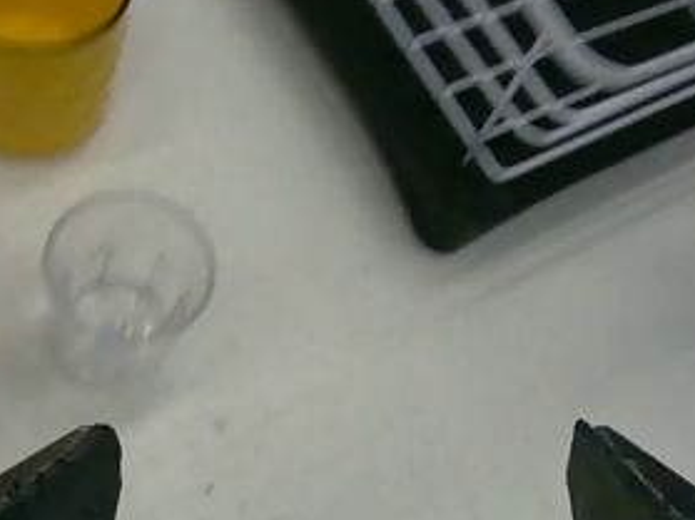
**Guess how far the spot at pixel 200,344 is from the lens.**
43.7 cm

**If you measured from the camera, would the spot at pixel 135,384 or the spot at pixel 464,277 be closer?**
the spot at pixel 135,384

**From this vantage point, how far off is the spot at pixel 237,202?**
47.7 cm

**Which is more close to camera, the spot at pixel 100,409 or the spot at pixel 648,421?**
the spot at pixel 100,409

